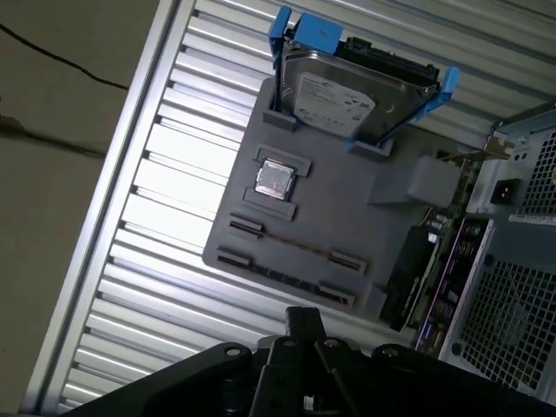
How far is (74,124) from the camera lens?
1.104 metres

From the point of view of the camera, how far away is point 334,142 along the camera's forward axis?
0.356 metres

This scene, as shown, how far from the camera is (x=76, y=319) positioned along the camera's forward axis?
36.4 cm

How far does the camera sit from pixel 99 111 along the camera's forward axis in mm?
1104

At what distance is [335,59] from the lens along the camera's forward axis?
21.1cm

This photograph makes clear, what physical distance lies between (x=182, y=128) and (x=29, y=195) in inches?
40.30

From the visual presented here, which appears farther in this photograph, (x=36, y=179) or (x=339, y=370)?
(x=36, y=179)

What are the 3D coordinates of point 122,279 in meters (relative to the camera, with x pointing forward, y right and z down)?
(0.364, -0.166, 0.072)

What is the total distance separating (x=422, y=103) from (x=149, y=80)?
0.918ft

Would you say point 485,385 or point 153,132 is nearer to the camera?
point 485,385

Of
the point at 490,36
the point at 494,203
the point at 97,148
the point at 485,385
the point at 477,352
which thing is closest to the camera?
the point at 485,385

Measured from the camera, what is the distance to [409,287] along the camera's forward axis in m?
0.287

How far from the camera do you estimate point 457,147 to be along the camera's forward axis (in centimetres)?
36.5

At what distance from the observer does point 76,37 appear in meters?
1.118

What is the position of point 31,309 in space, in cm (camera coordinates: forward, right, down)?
(111.3, -80.9, 32.0)

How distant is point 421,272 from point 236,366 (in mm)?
227

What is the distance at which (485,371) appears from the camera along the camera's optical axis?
253 millimetres

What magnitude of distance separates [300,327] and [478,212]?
295mm

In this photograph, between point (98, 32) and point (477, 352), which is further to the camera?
point (98, 32)

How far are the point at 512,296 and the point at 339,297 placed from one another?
0.147 meters

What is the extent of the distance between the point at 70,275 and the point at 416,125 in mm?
400

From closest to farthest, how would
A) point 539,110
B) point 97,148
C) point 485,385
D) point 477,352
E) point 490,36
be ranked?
1. point 485,385
2. point 477,352
3. point 539,110
4. point 490,36
5. point 97,148

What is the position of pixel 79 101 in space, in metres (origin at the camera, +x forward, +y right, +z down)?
(1.106, -0.648, -0.361)
